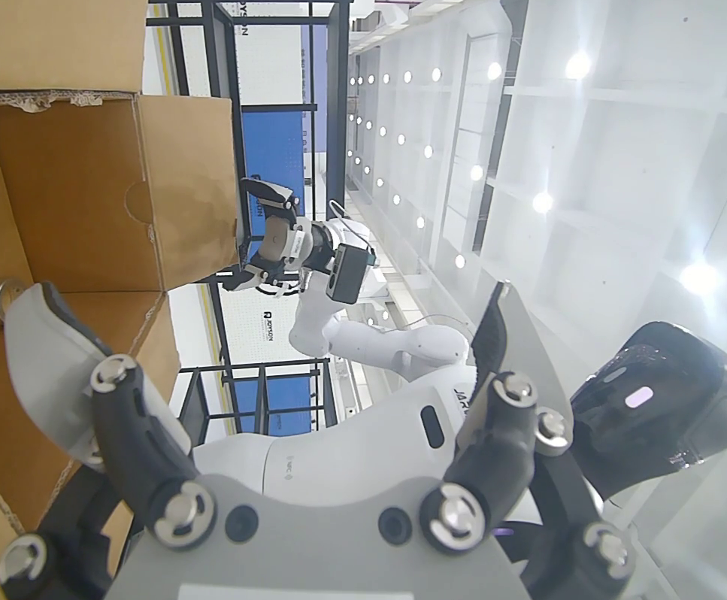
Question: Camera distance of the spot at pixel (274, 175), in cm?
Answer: Approx. 301.2 cm.

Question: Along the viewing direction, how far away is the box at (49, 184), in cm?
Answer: Approx. 33.3 cm.

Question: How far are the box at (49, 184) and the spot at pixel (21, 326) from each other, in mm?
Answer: Approx. 377 mm.

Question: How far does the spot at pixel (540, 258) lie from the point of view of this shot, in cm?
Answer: Approx. 461.0 cm.

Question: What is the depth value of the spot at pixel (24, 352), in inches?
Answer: Approx. 3.1 in.

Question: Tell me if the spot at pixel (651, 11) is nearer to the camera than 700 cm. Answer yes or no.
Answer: Yes.

